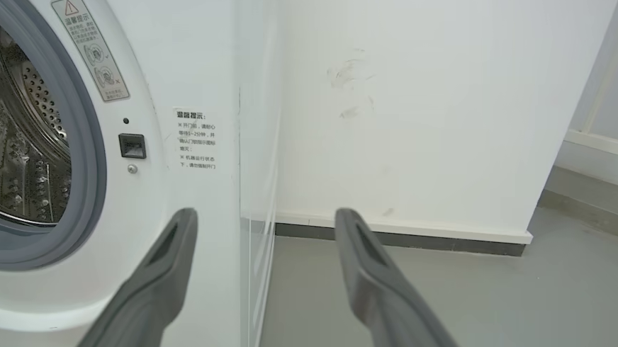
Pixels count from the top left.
[request] Quick one: how much further out is the surface at (251,178) than the surface at (111,112)?
[A] 1.9 inches
[B] 2.9 inches
[reply] B
[request] Quick one: how much further out is the surface at (558,136) than the surface at (147,294)?
[A] 32.7 inches
[B] 47.3 inches
[C] 22.6 inches
[reply] A
[request] Quick one: how much further out is the surface at (594,75) than the surface at (242,323)?
[A] 37.2 inches
[B] 17.9 inches
[C] 8.6 inches
[D] 4.2 inches
[reply] A
